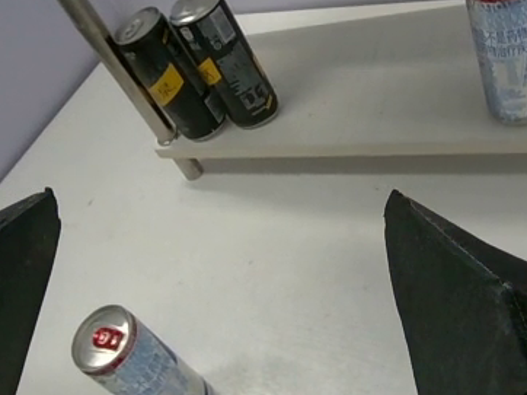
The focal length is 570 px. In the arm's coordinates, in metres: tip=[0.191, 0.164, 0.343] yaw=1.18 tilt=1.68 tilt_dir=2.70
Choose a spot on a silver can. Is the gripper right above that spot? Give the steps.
Silver can: at (115, 349)
Going straight down, the gripper lands: below the image
Error right in the image: about -0.190 m
Error up in the image: about 0.094 m
Image right, in the arm's axes = (cos(yaw), sin(yaw)) = (cos(1.18), sin(1.18)) = (0.381, 0.925)
Image up, in the arm's axes = (-sin(yaw), cos(yaw)) = (-0.925, 0.381)
Move = error right * image right + error up * image up = -0.190 * (0.381, 0.925) + 0.094 * (-0.925, 0.381) = (-0.159, -0.140) m
Target = tip + move = (0.191, 0.164) + (-0.159, -0.140) = (0.032, 0.024) m
Length of the move = sqrt((-0.159)^2 + (-0.140)^2) = 0.212 m
Lined up (within 0.02 m)? 0.212 >= 0.02, so no
